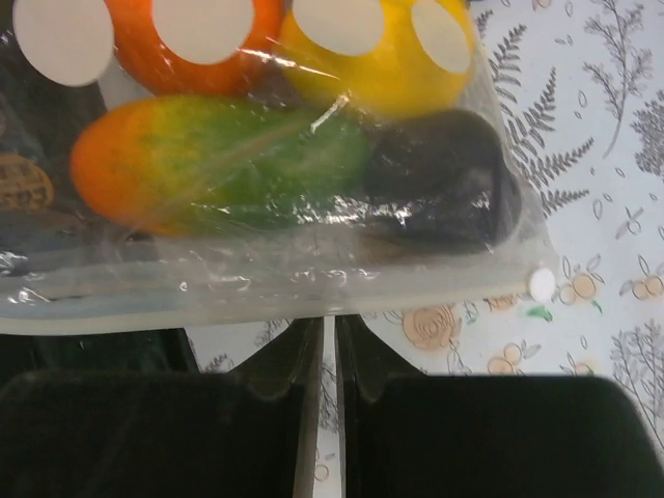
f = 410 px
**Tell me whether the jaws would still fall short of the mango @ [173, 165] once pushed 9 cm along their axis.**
no

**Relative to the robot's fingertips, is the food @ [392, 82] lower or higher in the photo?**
In the photo, the food @ [392, 82] appears higher than the robot's fingertips.

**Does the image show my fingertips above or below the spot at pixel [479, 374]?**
The fingertips appear above the spot at pixel [479, 374] in the image.

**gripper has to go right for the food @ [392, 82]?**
yes

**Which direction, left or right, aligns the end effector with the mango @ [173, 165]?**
Left, that's it.

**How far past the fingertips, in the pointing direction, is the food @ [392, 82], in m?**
That'd be 0.051 m.

